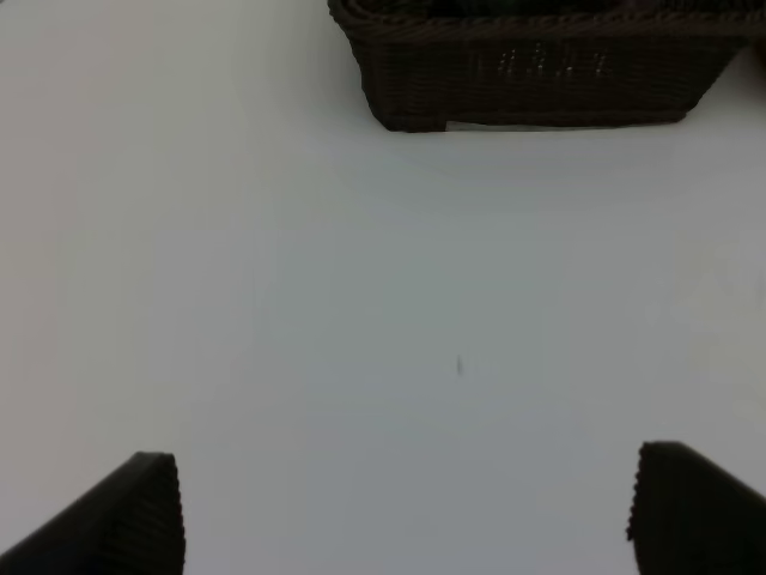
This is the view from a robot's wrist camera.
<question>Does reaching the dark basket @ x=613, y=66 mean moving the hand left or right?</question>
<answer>Right.</answer>
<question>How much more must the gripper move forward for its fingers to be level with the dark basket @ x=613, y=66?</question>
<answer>Close to 0.406m.</answer>
